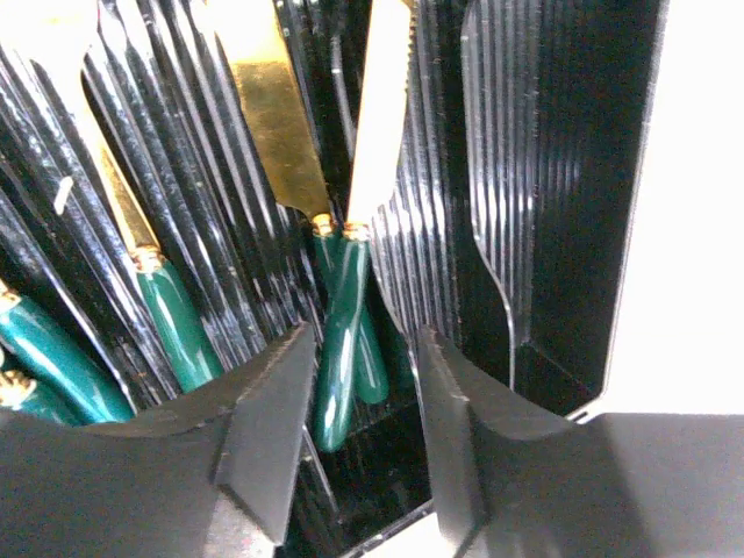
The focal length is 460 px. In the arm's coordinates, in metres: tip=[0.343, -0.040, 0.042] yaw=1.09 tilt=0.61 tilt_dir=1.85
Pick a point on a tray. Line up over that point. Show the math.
Tray: at (558, 174)
Spot straight below the gripper: (362, 331)
Gap right in the image ≈ 0.092 m
Gap up in the image ≈ 0.038 m
Image right, in the arm's axes = (cos(yaw), sin(yaw)) = (cos(1.09), sin(1.09)) = (0.462, 0.887)
Image up, in the arm's axes = (-sin(yaw), cos(yaw)) = (-0.887, 0.462)
Move = gap right · image right + gap up · image up = 0.092 · (0.462, 0.887) + 0.038 · (-0.887, 0.462) = (0.009, 0.099) m
New position = tip + move = (0.343, -0.040) + (0.009, 0.099) = (0.352, 0.059) m
Length of the move = √(0.009² + 0.099²) = 0.099 m
Lined up already (within 0.02 m)? 0.099 ≥ 0.02, so no
